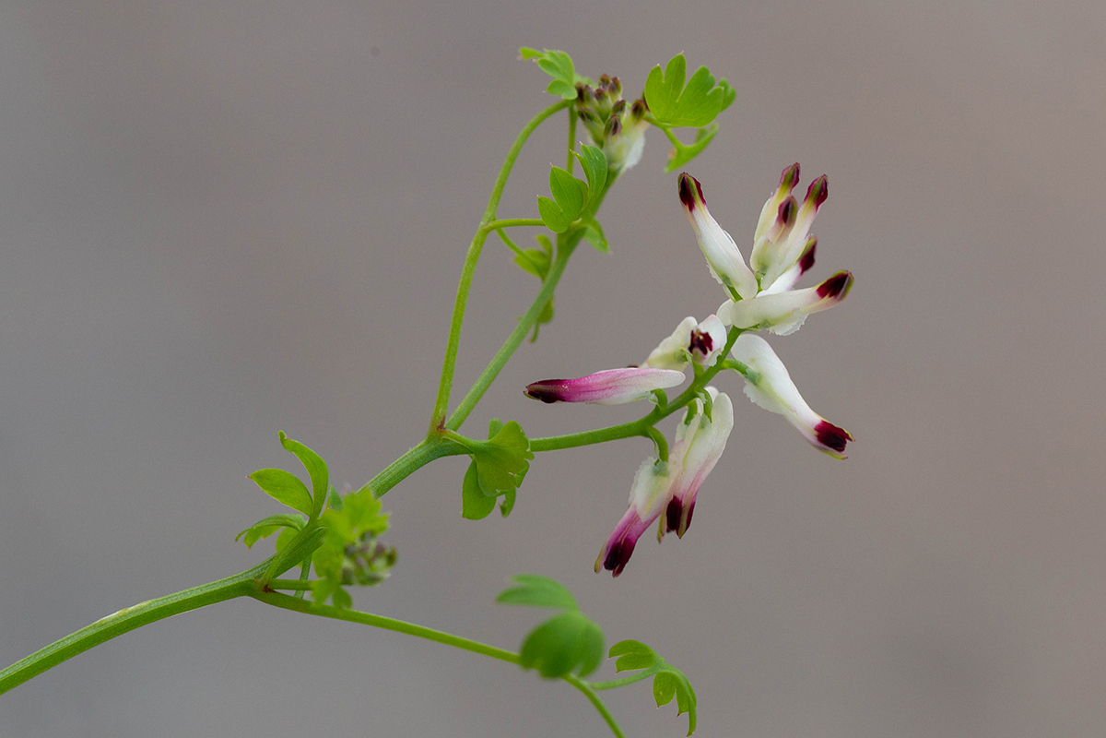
The estimate for the length of the raceme of flowers is 3.2cm.
